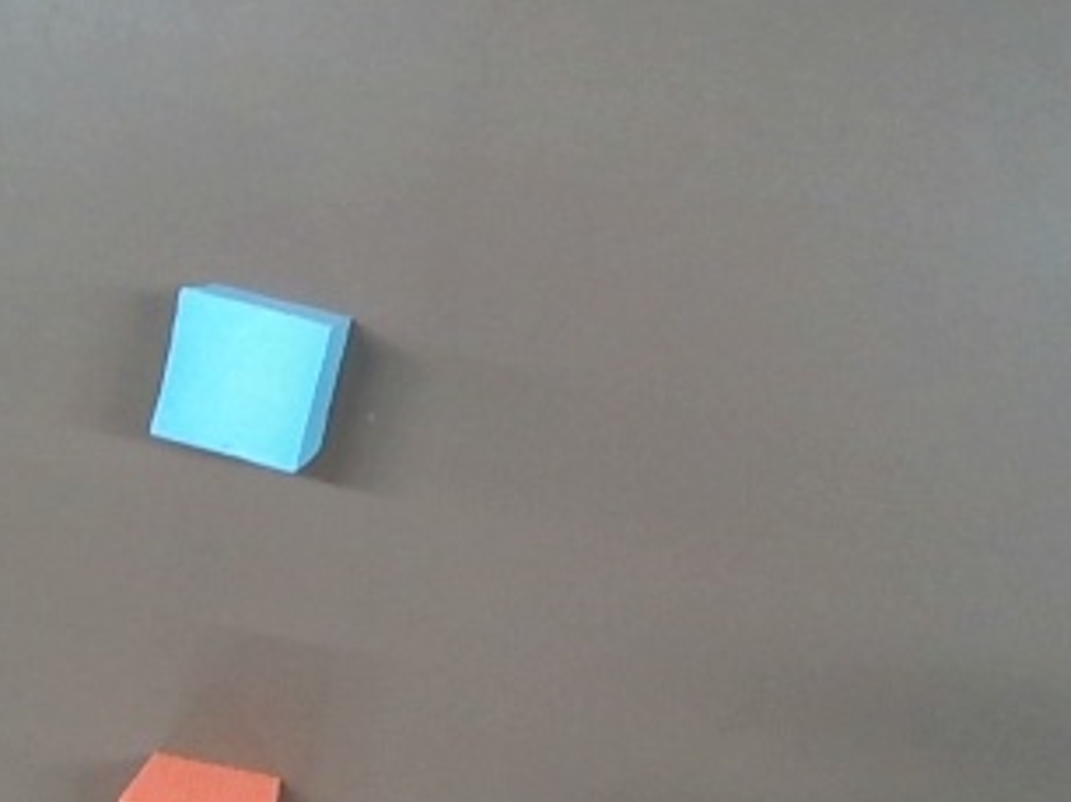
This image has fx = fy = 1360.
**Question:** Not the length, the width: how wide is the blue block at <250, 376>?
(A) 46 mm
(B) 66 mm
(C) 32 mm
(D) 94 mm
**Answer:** (B) 66 mm

